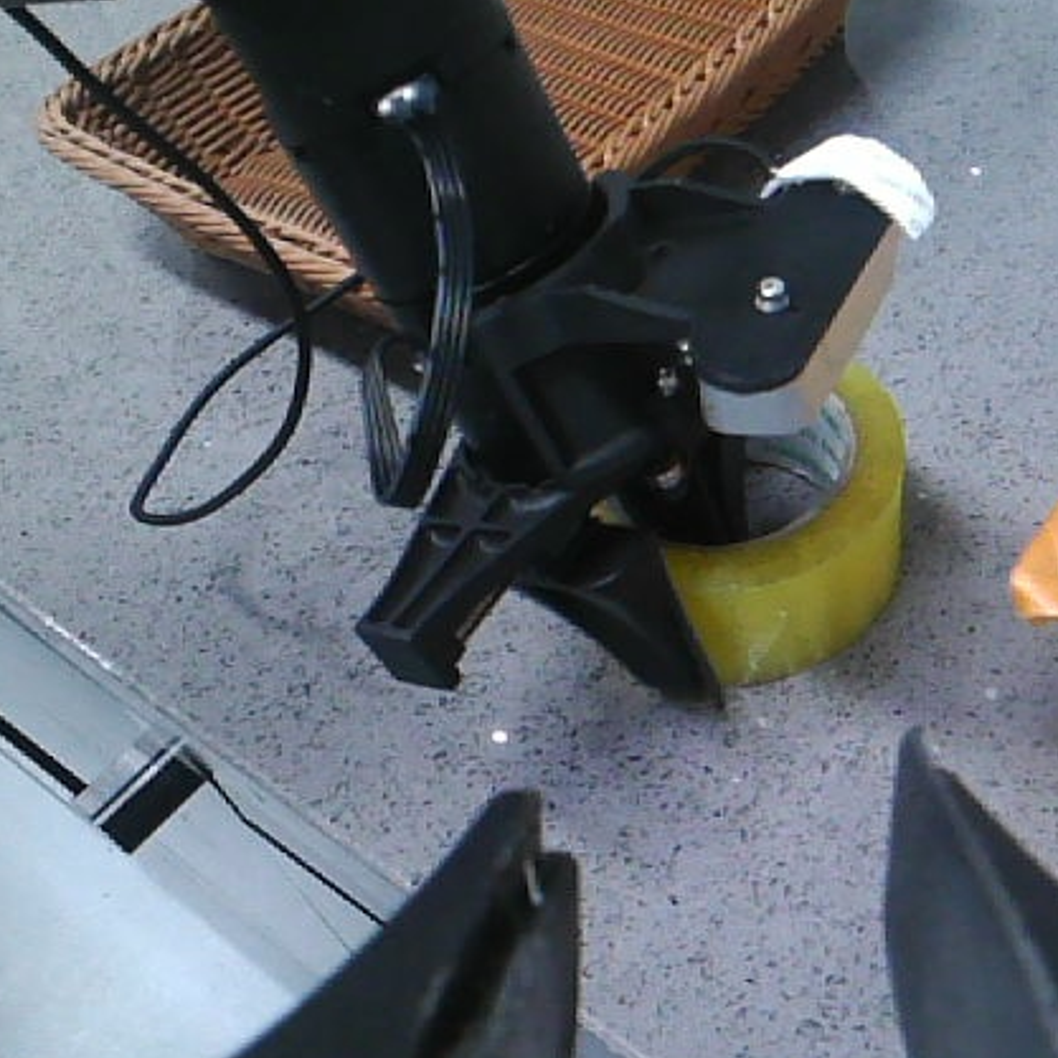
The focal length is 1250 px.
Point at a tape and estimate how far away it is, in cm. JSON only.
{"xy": [785, 600], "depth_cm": 35.0}
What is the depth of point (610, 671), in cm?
38.8
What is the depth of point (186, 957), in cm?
124.4
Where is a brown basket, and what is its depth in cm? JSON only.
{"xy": [660, 52], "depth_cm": 59.6}
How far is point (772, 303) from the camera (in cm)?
26.3
